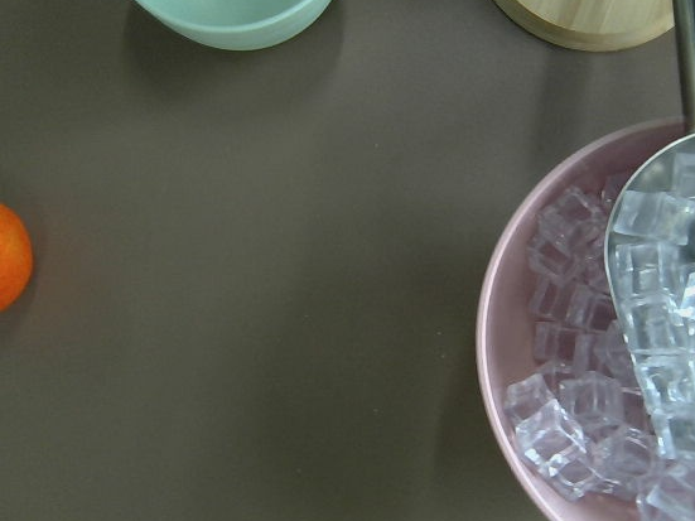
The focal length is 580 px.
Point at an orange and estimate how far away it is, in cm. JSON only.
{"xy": [15, 241], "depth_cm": 32.1}
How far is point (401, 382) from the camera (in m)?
0.34
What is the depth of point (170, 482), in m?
0.33
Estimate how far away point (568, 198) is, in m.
0.28
